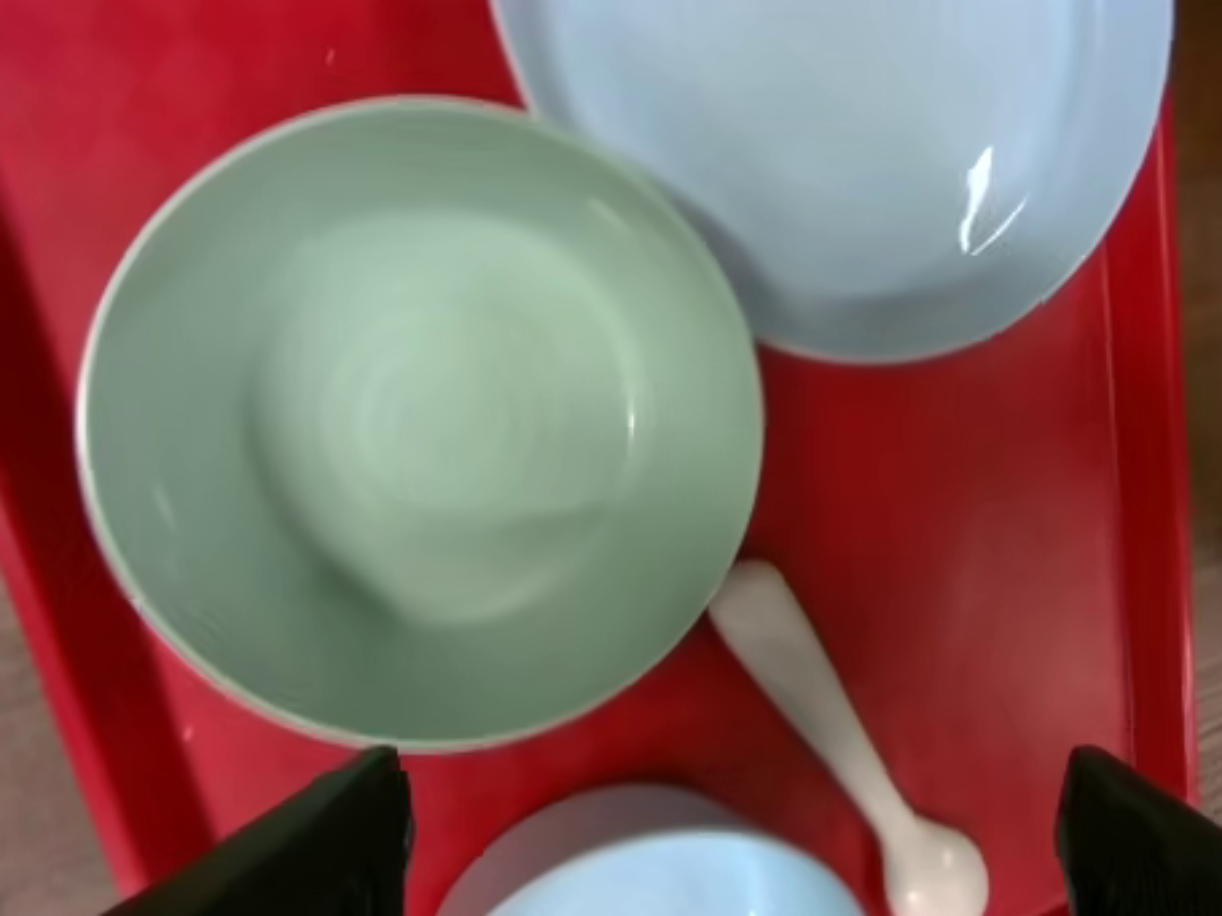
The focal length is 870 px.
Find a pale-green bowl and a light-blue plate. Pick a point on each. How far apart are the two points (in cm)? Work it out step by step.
Pale-green bowl: pixel (423, 412), depth ~ 20.0 cm
Light-blue plate: pixel (836, 132), depth ~ 22.6 cm
Difference across the image ~ 12.3 cm
Depth difference = 22.6 - 20.0 = 2.6 cm
Straight-line distance = sqrt(difference across the image**2 + depth difference**2) = sqrt(12.3**2 + 2.6**2) = 12.6 cm
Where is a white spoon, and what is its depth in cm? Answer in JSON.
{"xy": [823, 723], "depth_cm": 24.4}
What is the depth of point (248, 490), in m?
0.182
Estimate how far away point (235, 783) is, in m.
0.197
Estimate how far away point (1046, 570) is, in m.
0.276
